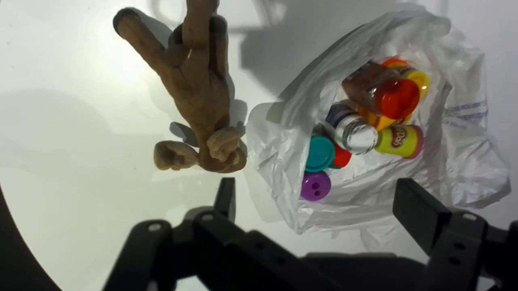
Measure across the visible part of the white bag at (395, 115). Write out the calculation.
Actual size ≈ 29.4 cm
Edge pixels: (248, 147), (486, 96)
Size in the image = √((486 - 248)² + (147 - 96)²) = 243 px
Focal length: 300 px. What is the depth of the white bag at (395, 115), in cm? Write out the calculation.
Depth = focal length · actual size / size in the image = 300 · 29.4 / 243 = 36.3 cm
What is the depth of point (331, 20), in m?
0.368
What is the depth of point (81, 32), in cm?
32.7
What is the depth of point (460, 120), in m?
0.376
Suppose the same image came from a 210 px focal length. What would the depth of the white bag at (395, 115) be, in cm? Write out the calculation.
Depth = focal length · actual size / size in the image = 210 · 29.4 / 243 = 25.4 cm
